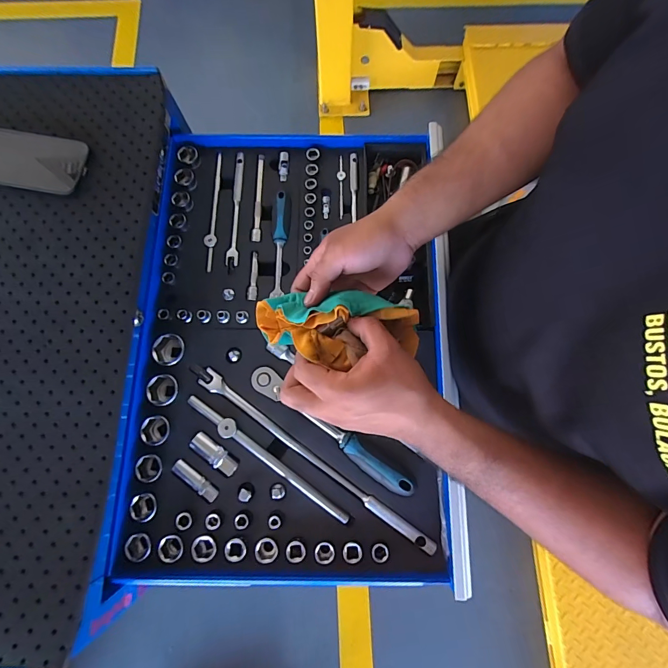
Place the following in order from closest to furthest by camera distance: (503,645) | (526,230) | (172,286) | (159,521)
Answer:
(526,230) → (159,521) → (172,286) → (503,645)

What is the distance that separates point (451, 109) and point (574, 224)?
184.5 cm

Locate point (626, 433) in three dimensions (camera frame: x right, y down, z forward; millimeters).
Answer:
(169, 57, 209)

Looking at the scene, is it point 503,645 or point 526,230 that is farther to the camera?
point 503,645

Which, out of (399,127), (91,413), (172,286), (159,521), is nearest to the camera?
(91,413)

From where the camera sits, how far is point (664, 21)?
18.8 cm

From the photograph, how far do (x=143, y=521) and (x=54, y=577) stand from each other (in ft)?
0.30

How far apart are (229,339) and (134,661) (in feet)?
4.84

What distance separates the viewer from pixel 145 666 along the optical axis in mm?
1308

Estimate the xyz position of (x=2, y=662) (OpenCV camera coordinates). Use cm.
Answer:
(-30.1, 29.8, 35.0)

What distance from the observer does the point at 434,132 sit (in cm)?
52.5

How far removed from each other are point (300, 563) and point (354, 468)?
11.9 centimetres

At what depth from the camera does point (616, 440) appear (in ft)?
0.72

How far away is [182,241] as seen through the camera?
52.6 cm

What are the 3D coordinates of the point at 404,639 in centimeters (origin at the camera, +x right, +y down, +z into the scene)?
(23.2, 99.4, 122.3)

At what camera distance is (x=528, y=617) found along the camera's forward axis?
121.7cm

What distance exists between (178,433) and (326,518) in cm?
21.4

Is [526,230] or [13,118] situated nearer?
[526,230]

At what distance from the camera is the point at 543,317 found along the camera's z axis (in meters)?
0.26

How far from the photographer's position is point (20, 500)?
1.276 feet

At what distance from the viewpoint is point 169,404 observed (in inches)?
18.78

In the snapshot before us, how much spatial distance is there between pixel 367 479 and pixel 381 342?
221 mm

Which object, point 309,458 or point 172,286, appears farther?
point 172,286
